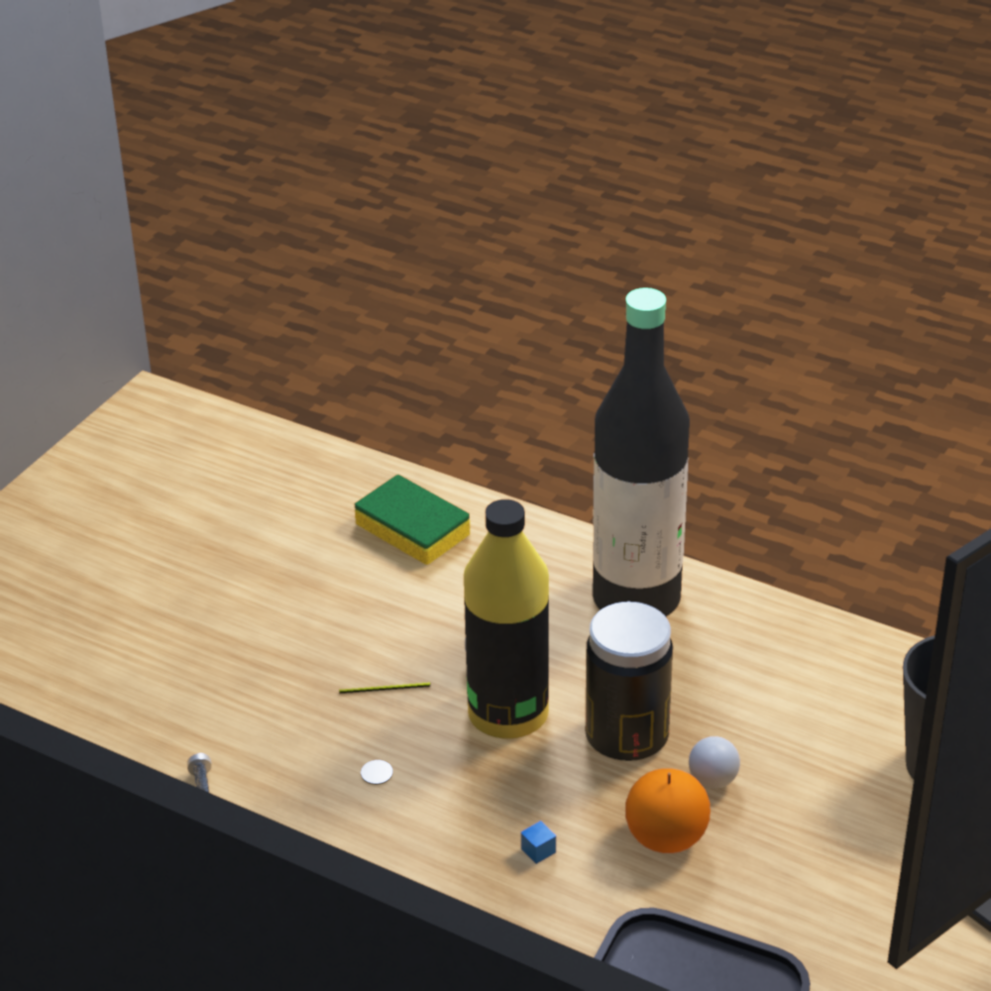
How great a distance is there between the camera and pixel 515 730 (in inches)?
68.94

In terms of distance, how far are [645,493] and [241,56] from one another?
2.672 m

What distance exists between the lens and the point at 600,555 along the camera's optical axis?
1.837 metres

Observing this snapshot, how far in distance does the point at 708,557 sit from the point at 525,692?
4.469 ft

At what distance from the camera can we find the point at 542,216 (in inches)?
148.28

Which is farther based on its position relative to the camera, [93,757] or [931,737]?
[931,737]

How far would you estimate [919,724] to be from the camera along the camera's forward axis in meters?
1.664

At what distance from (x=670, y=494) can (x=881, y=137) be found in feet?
7.656

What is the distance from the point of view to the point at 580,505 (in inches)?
124.19

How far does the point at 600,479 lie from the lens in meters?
1.789

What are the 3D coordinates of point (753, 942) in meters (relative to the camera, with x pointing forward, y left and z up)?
(1.577, -0.184, -0.319)

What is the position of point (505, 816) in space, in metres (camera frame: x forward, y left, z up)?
(1.691, -0.008, -0.245)

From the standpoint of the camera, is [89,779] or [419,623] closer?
[89,779]

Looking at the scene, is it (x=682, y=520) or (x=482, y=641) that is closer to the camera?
(x=482, y=641)

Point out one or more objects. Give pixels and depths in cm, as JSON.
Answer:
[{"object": "block", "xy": [538, 842], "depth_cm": 164.4}]

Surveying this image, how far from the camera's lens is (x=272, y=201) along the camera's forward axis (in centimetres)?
381.8

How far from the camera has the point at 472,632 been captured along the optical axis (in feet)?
5.589

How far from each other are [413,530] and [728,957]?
0.514 metres
